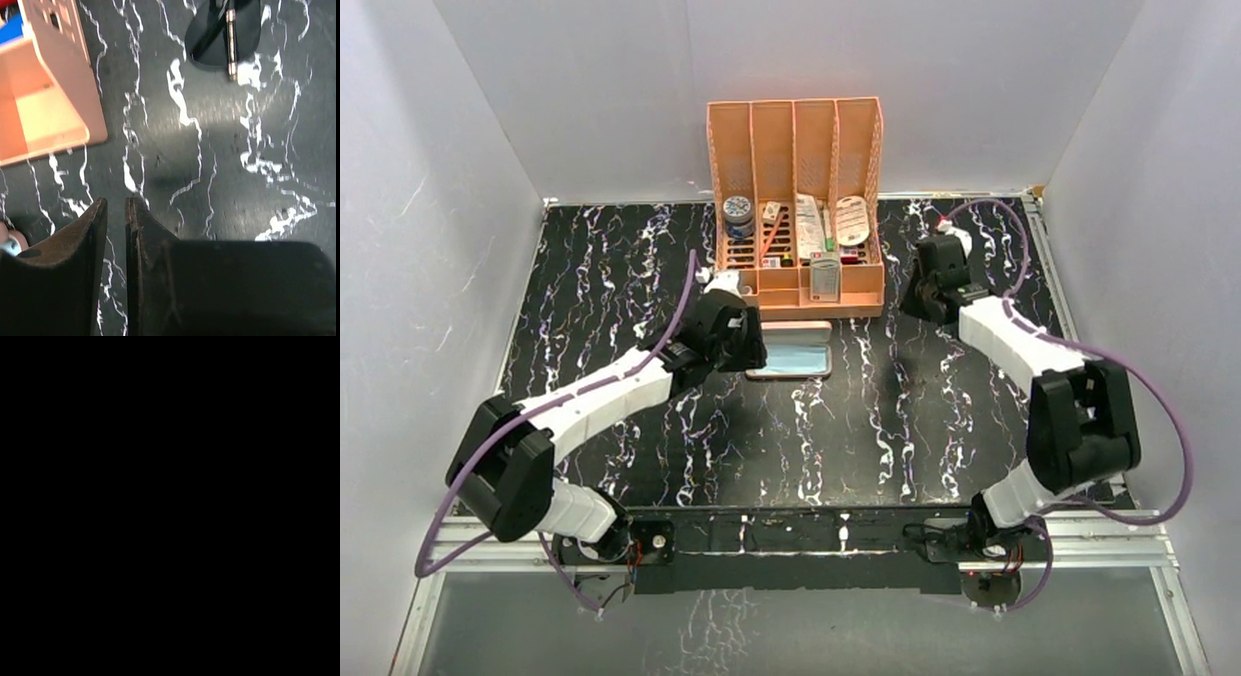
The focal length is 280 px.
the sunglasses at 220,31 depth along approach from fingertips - 5.1 inches
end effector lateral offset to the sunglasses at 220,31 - right: 3.1 inches
